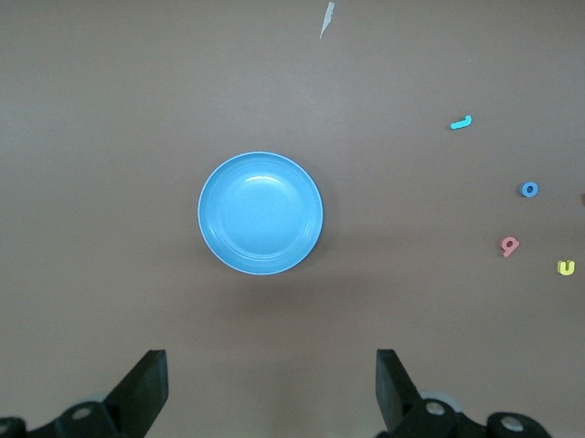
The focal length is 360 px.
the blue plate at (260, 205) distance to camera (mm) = 575
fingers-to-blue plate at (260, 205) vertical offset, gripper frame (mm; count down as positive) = -54
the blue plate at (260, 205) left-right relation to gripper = left
